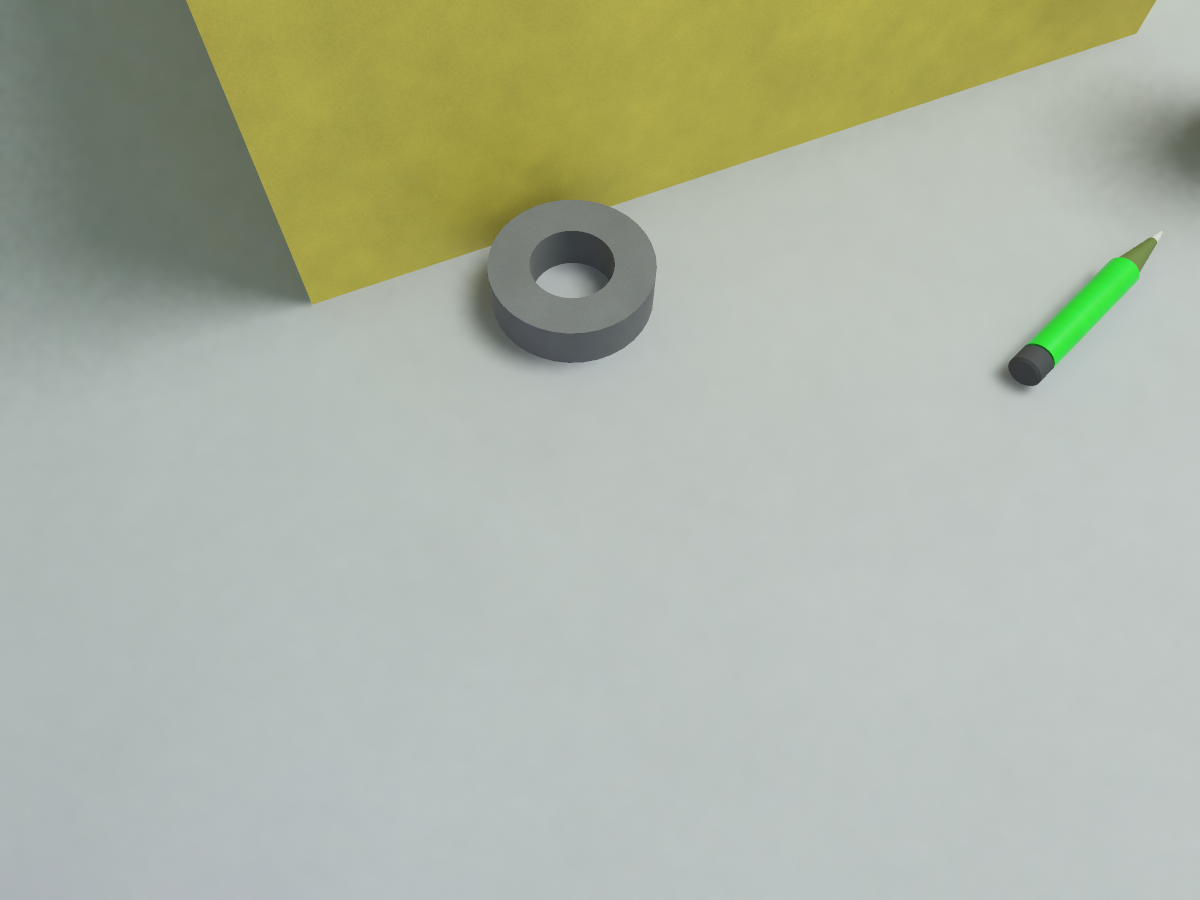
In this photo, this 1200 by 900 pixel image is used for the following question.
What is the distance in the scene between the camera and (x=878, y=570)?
0.32 meters

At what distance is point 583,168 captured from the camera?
36.7 cm

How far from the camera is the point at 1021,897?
10.69 inches

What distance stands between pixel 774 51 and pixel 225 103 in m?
0.24

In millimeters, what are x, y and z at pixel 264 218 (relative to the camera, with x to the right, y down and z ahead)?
(-137, -94, 386)

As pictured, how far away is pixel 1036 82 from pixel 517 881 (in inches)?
15.74

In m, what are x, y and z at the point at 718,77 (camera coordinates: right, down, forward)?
(0.045, -0.140, 0.356)

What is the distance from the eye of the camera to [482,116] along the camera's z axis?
0.32 metres

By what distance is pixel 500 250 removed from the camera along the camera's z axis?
0.36m

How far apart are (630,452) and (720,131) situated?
0.14m

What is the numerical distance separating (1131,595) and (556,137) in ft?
0.83

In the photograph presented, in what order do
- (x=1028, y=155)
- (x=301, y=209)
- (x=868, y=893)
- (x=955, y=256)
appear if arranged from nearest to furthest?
1. (x=868, y=893)
2. (x=301, y=209)
3. (x=955, y=256)
4. (x=1028, y=155)

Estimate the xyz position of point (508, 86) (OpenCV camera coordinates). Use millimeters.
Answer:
(-31, -122, 318)

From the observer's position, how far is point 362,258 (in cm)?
35.7

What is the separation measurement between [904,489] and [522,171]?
0.595 feet

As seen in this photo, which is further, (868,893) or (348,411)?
(348,411)

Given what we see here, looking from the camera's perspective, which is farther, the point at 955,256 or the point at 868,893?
the point at 955,256

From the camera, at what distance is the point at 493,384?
350 mm

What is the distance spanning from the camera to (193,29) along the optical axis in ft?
1.44

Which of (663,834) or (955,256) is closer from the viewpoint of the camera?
(663,834)

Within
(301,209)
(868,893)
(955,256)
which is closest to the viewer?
(868,893)

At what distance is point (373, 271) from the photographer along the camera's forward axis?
36.5cm

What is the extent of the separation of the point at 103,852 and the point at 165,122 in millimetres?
296
